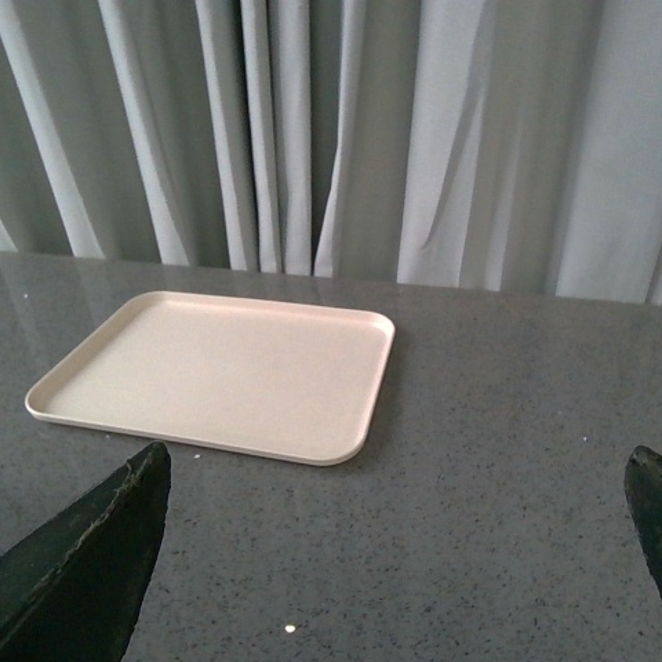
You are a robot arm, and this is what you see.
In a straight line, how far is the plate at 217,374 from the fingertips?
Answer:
The plate at 217,374 is 17.5 in away.
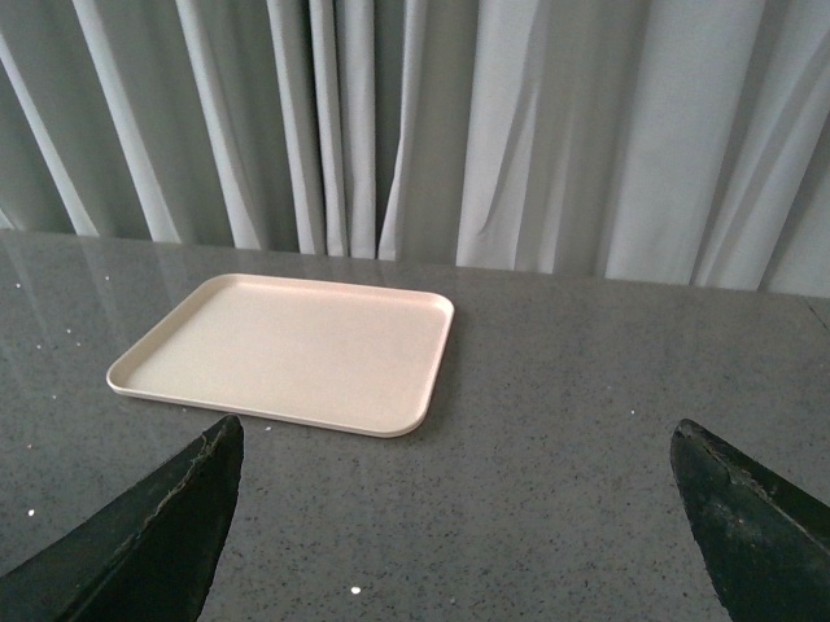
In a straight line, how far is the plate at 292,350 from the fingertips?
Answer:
The plate at 292,350 is 17.6 in away.
